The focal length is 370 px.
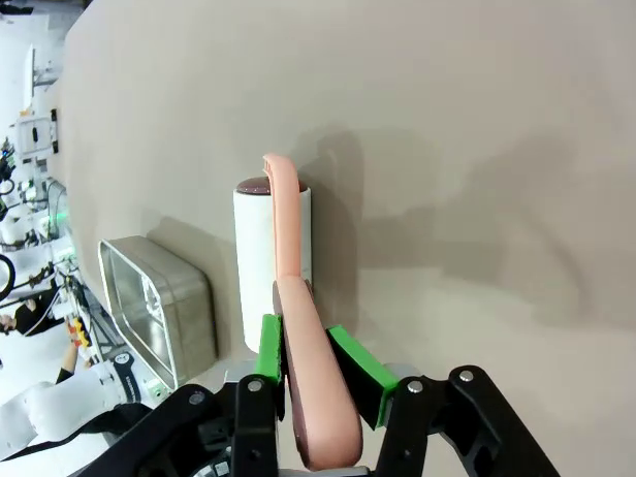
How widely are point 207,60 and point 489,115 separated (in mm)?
225

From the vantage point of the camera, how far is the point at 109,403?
27.67 inches

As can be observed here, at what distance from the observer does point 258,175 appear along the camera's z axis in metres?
0.257

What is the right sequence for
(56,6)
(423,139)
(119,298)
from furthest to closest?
(56,6), (119,298), (423,139)

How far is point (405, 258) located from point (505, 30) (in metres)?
0.123

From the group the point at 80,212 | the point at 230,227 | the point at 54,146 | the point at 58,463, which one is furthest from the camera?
the point at 58,463

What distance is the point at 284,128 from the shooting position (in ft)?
0.752

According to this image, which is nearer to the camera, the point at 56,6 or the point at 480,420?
the point at 480,420

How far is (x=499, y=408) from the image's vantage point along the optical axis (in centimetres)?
9.0

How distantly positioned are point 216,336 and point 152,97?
0.836 ft

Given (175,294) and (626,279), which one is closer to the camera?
(626,279)

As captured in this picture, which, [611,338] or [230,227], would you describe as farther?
[230,227]

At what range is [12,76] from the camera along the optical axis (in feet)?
10.214

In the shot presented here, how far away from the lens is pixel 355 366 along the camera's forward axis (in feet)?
0.392

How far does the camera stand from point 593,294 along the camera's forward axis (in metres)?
0.129

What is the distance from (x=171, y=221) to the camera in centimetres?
36.6

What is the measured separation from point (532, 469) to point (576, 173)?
113 millimetres

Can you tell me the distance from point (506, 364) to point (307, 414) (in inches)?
4.65

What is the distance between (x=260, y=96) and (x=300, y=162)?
5.7 cm

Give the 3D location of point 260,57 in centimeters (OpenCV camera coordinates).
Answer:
(-3.8, -12.1, 22.9)

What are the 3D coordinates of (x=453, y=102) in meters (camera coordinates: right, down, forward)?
(0.062, -0.062, 0.155)

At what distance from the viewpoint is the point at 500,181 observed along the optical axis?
150 mm

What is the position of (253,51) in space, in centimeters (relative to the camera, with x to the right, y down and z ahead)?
(-4.4, -12.8, 23.2)
